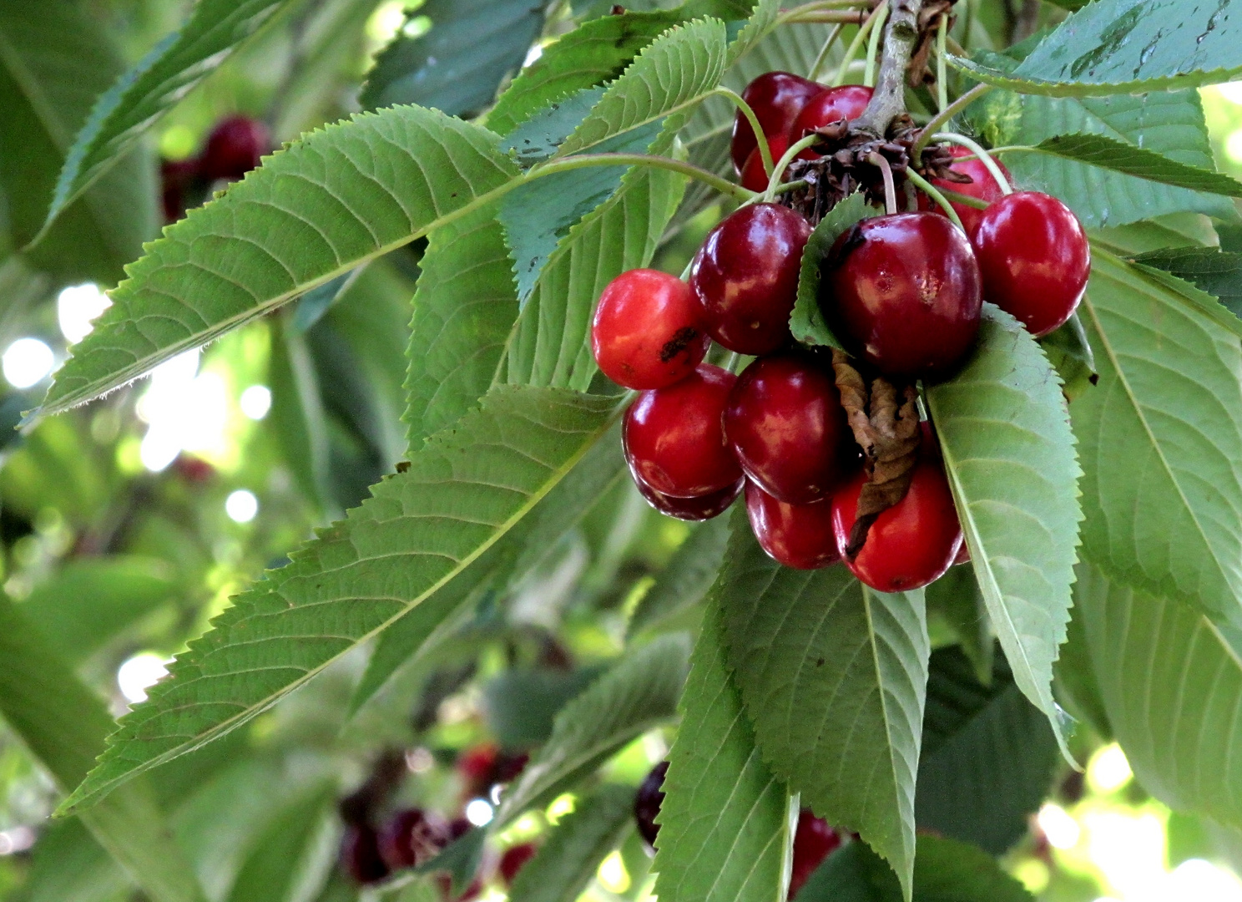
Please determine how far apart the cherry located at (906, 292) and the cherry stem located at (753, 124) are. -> 6.0 centimeters.
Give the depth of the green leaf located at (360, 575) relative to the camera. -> 27.2 centimeters.
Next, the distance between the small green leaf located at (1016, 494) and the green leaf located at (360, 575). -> 9.7 centimeters.
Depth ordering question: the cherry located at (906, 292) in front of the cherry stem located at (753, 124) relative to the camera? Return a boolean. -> True
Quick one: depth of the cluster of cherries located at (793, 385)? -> 25.8 centimeters.
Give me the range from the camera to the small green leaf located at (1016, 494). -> 23.9 centimeters.
